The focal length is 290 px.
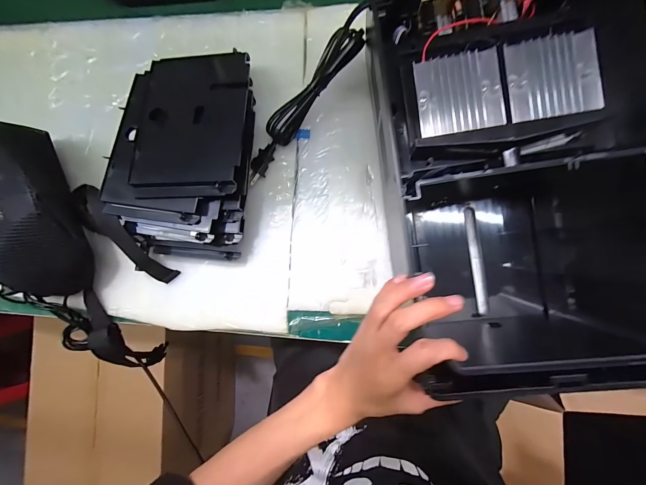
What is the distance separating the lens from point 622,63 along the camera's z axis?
0.740ft

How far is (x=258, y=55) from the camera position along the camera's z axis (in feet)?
1.206

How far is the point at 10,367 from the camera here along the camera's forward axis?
3.030ft

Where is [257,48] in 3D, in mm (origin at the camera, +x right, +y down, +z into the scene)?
(-84, -248, 370)

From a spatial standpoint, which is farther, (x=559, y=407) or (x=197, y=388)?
(x=197, y=388)

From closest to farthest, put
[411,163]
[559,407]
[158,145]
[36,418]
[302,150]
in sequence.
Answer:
[411,163], [158,145], [302,150], [559,407], [36,418]

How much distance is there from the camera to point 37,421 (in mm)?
750

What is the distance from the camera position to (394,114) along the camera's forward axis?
0.268 meters

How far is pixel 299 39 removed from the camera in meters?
0.376

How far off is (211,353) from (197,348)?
10.1 cm

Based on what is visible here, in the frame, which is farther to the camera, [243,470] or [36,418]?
[36,418]

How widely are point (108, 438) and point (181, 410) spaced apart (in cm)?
23.2

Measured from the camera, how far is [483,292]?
0.340 metres

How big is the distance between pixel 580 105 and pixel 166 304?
18.99 inches

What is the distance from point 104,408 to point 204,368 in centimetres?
25.7

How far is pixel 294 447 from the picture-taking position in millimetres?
272

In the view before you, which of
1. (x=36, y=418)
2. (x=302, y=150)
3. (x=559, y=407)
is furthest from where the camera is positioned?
(x=36, y=418)

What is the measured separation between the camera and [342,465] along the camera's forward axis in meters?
0.291

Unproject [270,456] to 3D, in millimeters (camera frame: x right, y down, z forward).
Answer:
(-50, 205, 277)

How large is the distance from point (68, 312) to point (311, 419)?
1.182 feet

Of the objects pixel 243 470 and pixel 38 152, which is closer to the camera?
pixel 243 470

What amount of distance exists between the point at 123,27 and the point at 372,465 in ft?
2.062

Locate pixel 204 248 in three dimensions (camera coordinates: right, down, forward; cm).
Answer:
(-14.6, 0.7, 35.8)
